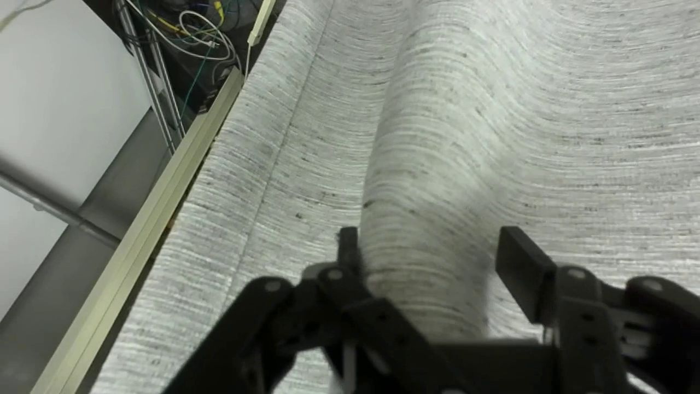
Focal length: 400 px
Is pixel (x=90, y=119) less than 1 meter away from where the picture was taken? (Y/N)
N

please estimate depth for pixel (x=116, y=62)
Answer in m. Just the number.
1.681

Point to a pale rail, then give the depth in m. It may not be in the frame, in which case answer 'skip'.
(x=147, y=219), 1.486 meters

